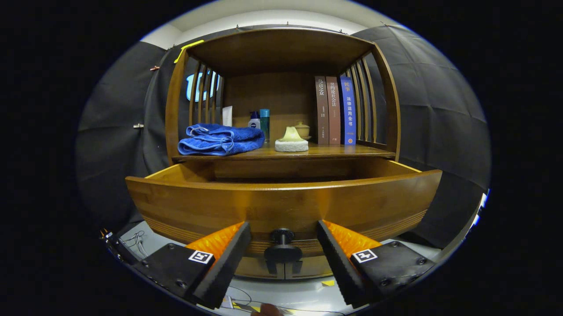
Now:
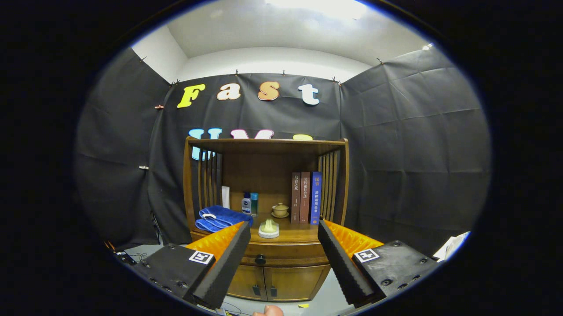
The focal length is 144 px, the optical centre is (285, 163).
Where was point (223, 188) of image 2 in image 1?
[224, 109]
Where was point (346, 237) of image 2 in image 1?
on the gripper
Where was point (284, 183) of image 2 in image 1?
[302, 103]
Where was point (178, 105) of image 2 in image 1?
[176, 61]
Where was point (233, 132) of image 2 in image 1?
hidden
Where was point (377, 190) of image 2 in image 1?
[404, 127]
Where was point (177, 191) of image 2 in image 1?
hidden
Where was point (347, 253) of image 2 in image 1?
on the gripper
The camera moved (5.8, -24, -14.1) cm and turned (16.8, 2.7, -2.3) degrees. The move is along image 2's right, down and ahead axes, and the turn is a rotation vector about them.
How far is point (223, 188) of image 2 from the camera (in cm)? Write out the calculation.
In image 1: (224, 109)
Lens distortion: too large to triangulate
Estimated depth ~ 67.4 cm
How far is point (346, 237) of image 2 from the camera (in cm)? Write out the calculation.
In image 1: it moves with the camera, so can't triangulate
Estimated depth ~ 9.7 cm
